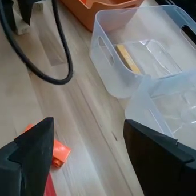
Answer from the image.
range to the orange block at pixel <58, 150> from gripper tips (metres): 0.135
